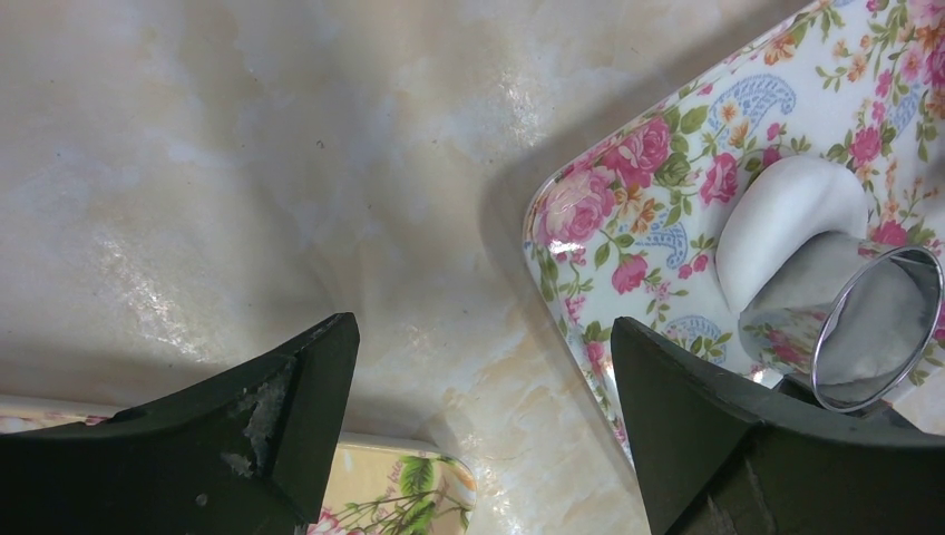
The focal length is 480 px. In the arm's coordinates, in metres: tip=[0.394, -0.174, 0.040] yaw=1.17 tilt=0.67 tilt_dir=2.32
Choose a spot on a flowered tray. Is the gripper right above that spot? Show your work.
Flowered tray: at (828, 91)
Going straight down, the gripper lands at: (461, 306)
Error right in the picture: about 0.154 m
Error up in the picture: about 0.076 m
Picture right, in the arm's axes = (cos(yaw), sin(yaw)) = (cos(1.17), sin(1.17)) = (0.390, 0.921)
Picture up, in the arm's axes = (-sin(yaw), cos(yaw)) = (-0.921, 0.390)
Move = error right * picture right + error up * picture up = 0.154 * (0.390, 0.921) + 0.076 * (-0.921, 0.390) = (-0.010, 0.171) m
Goal = tip + move = (0.394, -0.174) + (-0.010, 0.171) = (0.384, -0.003) m
Length of the move = sqrt((-0.010)^2 + 0.171^2) = 0.171 m
Lined up (within 0.02 m)? 0.171 >= 0.02, so no
